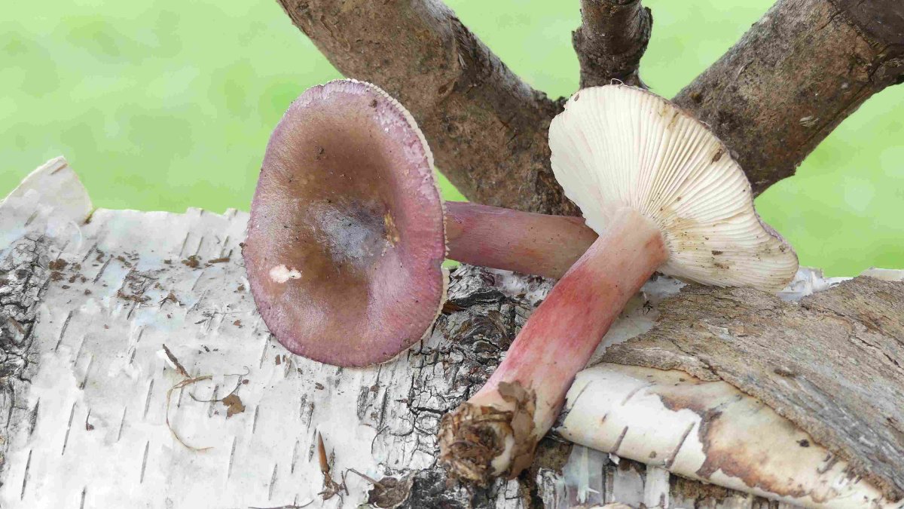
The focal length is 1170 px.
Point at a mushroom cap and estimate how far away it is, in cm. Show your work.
Location: (345, 229)
Edge pixels: (345, 80), (348, 365)
Size in pixels = √((348 - 345)² + (365 - 80)²) = 285 px
Real size ≈ 6.8 cm
Depth = focal length · real size / size in pixels = 1170 · 6.8 / 285 = 27.9 cm
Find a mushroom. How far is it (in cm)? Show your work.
Location: (639, 237)
Edge pixels: (465, 479), (707, 129)
Size in pixels = √((707 - 465)² + (479 - 129)²) = 426 px
Real size ≈ 10.1 cm
Depth = focal length · real size / size in pixels = 1170 · 10.1 / 426 = 27.7 cm
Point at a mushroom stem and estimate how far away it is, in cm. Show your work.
Location: (551, 355)
Edge pixels: (458, 477), (648, 219)
Size in pixels = √((648 - 458)² + (477 - 219)²) = 320 px
Real size ≈ 7.3 cm
Depth = focal length · real size / size in pixels = 1170 · 7.3 / 320 = 26.7 cm
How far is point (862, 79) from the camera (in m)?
0.286
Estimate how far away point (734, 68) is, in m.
0.306
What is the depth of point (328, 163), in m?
0.280
